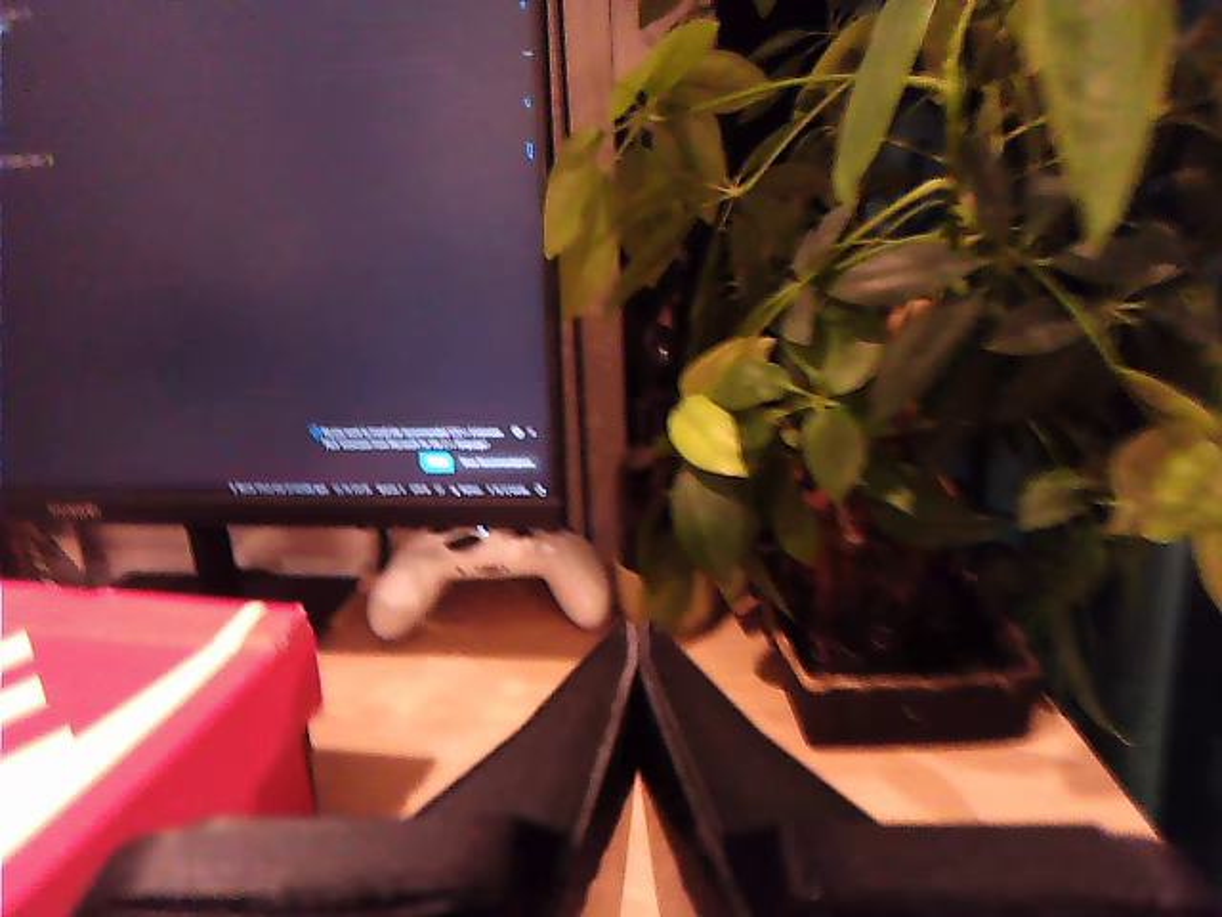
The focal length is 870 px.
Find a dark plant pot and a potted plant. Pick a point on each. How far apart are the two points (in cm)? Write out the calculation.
Dark plant pot: pixel (978, 705), depth ≈ 43.3 cm
Potted plant: pixel (930, 287), depth ≈ 36.8 cm
Gap in the image plane ≈ 20.1 cm
Depth gap = 43.3 − 36.8 = 6.5 cm
Total distance = √(gap in the image plane² + depth gap²) = √(20.1² + 6.5²) = 21.1 cm
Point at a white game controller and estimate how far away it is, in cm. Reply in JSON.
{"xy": [430, 562], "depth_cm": 57.6}
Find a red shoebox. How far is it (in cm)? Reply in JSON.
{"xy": [155, 711], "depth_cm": 31.2}
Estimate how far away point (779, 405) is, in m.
0.41
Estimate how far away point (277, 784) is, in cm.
36.6
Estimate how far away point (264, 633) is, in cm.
35.9
